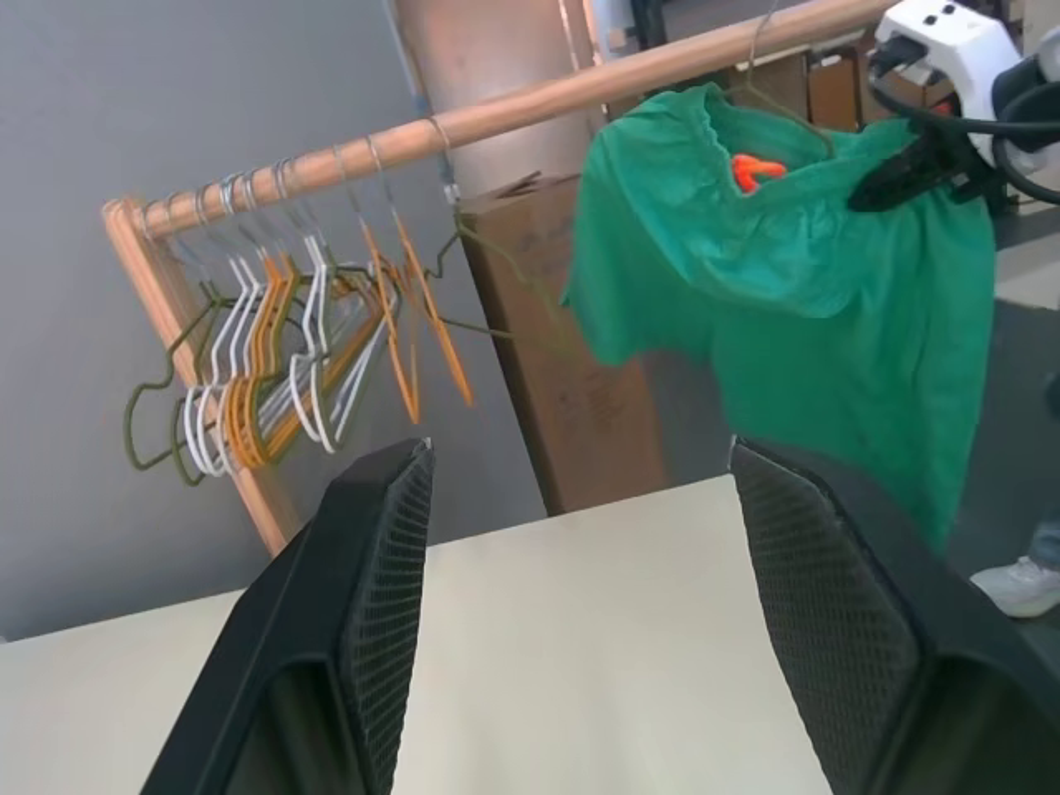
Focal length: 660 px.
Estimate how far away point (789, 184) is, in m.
0.446
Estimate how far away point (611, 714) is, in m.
0.352
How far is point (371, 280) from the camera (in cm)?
55.1
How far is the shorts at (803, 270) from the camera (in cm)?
45.9
